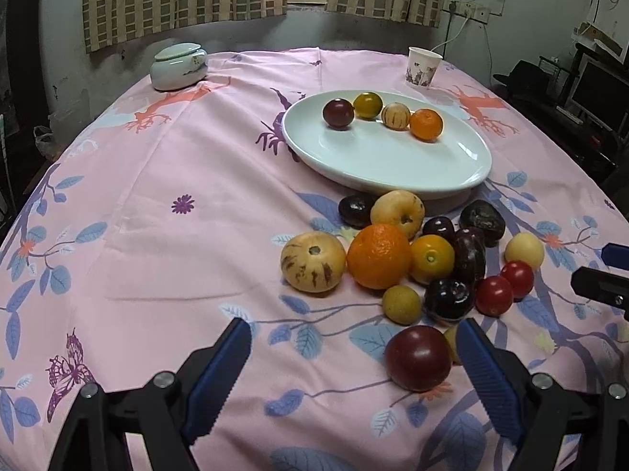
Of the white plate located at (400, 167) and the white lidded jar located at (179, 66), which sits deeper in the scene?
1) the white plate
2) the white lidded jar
2)
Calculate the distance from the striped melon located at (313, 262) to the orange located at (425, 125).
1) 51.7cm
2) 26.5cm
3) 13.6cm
2)
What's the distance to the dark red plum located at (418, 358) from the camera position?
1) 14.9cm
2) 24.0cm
1)
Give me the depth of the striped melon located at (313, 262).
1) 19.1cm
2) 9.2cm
1)
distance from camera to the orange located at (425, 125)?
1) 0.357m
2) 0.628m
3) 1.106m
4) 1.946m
1)
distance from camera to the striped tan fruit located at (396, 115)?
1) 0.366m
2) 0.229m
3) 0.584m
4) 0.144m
1)
